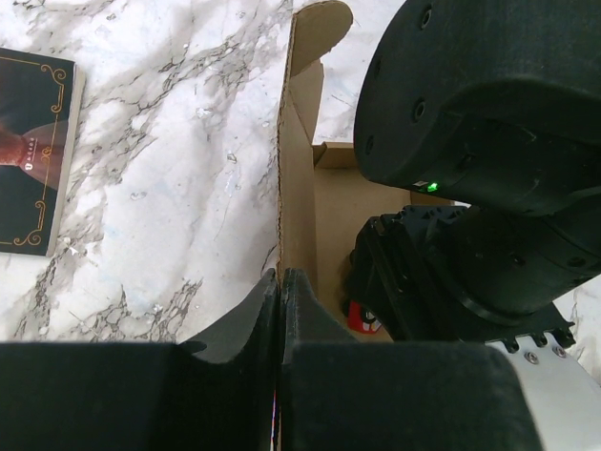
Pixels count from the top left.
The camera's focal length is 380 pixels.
Of pixel (325, 71) and pixel (428, 246), nearest the camera position is pixel (428, 246).
Weighing pixel (212, 154) against pixel (452, 75) for camera distance, the nearer is pixel (452, 75).
In this image, the depth of pixel (348, 225) is roughly 314 mm.
The 3D distance between pixel (452, 75) and pixel (212, 154) comes to 248 mm.
